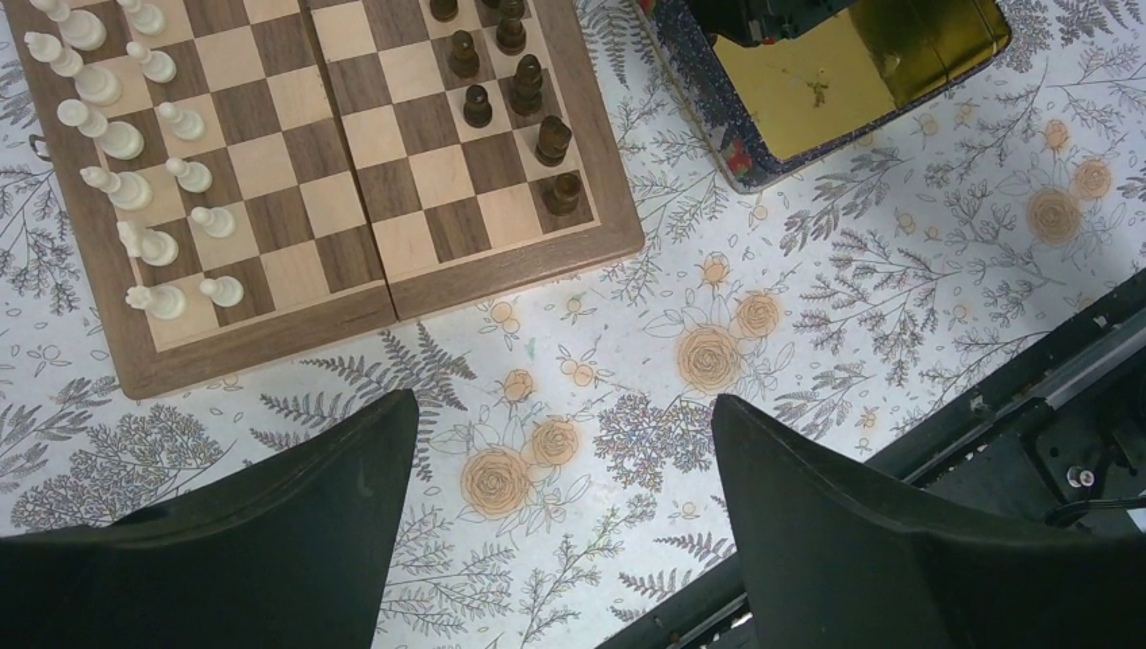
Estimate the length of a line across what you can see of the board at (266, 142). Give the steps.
Real size ≈ 28.8 cm
Edge pixels: (65, 202), (584, 49)
Apparent size = √((584 − 65)² + (202 − 49)²) = 541 px
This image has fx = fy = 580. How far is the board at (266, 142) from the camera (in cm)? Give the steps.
Depth = focal length × real size / apparent size = 580 × 28.8 / 541 = 30.9 cm
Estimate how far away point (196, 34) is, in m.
0.31
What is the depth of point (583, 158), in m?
0.33
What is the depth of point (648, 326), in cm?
35.3
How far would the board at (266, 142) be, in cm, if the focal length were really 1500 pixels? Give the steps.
Depth = focal length × real size / apparent size = 1500 × 28.8 / 541 = 79.9 cm
